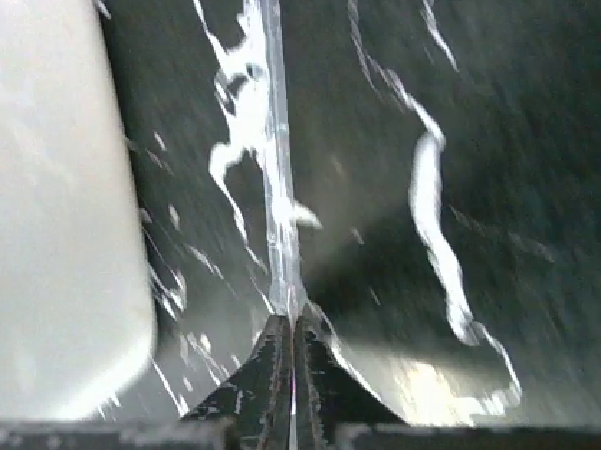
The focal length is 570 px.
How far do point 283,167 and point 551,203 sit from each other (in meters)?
0.063

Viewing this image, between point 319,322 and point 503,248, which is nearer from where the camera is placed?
point 503,248

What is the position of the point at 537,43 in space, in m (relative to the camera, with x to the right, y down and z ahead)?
(0.046, -0.035, 0.111)

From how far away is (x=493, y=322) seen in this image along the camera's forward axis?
0.130m

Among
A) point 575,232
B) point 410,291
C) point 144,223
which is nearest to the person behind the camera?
point 575,232

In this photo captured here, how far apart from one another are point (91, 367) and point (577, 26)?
5.70 inches

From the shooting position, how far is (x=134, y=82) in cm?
15.8

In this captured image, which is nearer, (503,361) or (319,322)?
(503,361)

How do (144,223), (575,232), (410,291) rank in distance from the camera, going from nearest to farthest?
(575,232)
(410,291)
(144,223)

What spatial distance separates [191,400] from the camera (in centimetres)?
18.5

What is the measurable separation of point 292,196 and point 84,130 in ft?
0.188

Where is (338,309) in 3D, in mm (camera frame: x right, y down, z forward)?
(10, 23, 149)

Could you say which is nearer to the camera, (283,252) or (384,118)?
(384,118)

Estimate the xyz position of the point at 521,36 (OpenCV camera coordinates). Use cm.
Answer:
(4.3, -3.7, 11.2)

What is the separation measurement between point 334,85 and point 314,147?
1.6 centimetres

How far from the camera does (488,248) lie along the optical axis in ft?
0.415

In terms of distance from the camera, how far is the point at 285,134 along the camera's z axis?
14.2 cm

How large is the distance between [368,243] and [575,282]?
0.047 m

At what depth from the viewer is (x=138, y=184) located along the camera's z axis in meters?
0.168

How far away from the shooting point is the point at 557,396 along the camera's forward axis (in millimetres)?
128

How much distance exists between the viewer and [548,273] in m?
0.122

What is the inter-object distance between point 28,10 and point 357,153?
8.5cm

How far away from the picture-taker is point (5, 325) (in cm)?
12.9
